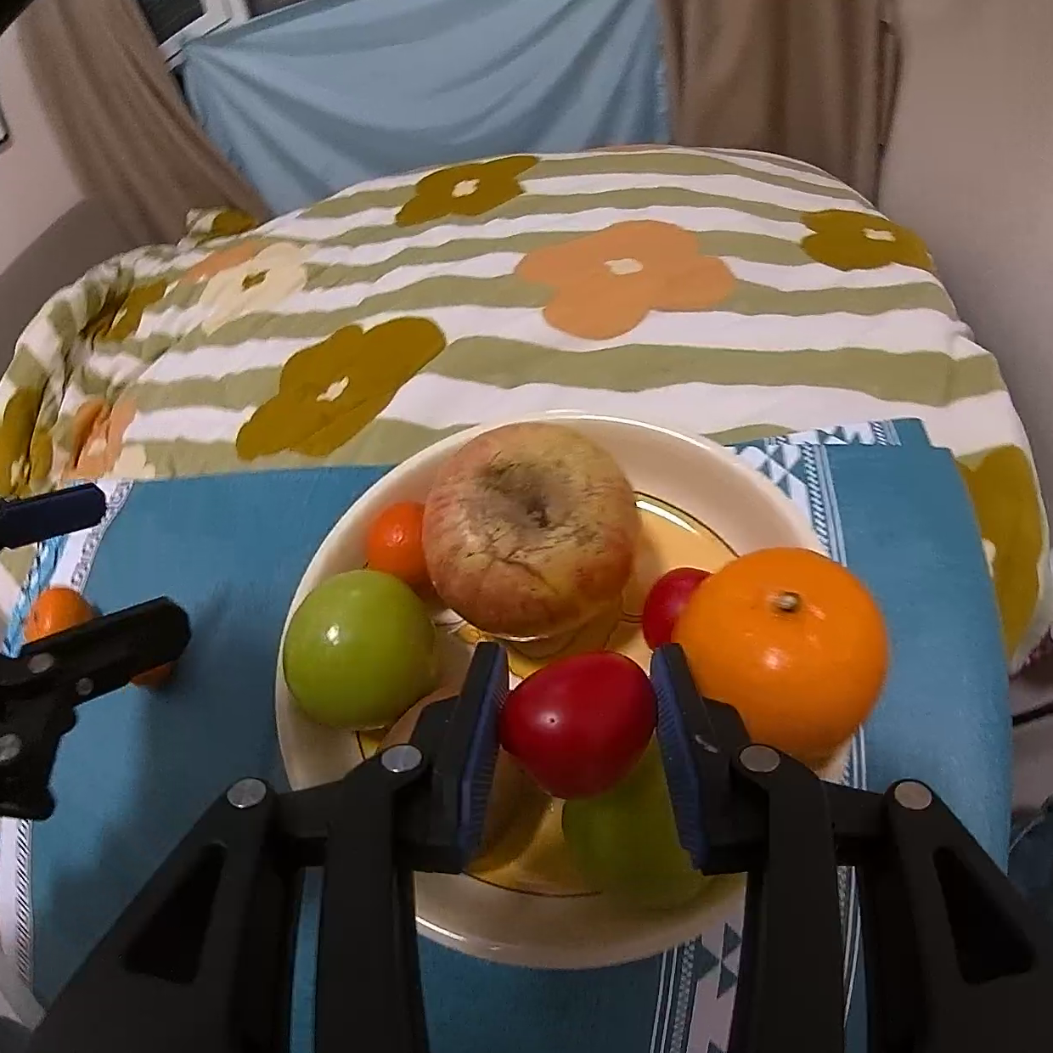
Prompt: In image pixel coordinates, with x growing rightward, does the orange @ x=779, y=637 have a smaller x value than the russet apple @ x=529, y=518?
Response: No.

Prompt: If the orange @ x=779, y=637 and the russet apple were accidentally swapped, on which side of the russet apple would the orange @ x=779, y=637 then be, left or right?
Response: Left.

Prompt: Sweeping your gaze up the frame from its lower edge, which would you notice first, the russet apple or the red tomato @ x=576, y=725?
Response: The red tomato.

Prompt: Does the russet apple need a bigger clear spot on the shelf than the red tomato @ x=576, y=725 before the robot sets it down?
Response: Yes.

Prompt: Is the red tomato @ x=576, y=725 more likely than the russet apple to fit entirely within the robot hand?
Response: Yes.

